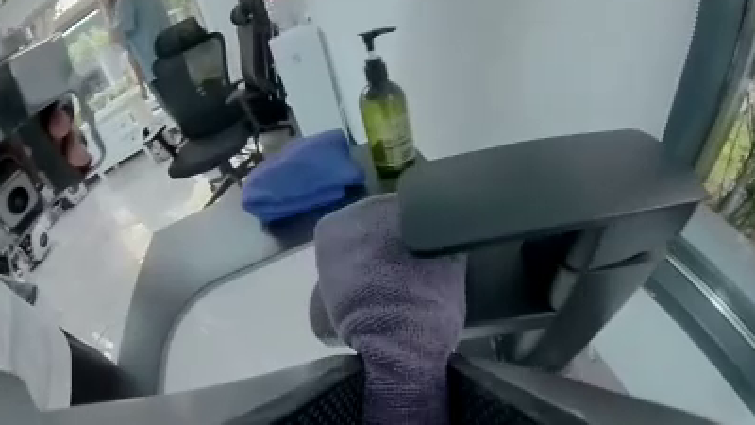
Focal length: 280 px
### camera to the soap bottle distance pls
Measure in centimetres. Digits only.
32.5

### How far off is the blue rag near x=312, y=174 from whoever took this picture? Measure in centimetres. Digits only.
35.6

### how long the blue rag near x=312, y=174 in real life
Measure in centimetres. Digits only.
15.5

